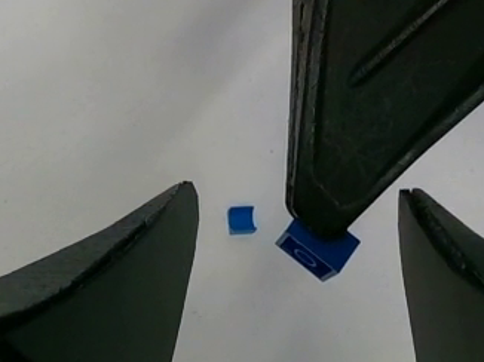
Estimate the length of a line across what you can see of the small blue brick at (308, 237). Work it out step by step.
True span: about 1.6 cm
Endpoints: (289, 224), (345, 263)
Apparent span = sqrt((345 - 289)^2 + (263 - 224)^2) = 68 px
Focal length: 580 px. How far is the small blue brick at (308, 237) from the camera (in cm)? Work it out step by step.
Depth = focal length * true span / apparent span = 580 * 1.6 / 68 = 13.6 cm
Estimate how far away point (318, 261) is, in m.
0.137
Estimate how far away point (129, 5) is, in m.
0.411
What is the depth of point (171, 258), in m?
0.125
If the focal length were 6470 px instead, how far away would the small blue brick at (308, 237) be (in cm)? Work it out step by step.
Depth = focal length * true span / apparent span = 6470 * 1.6 / 68 = 152.2 cm
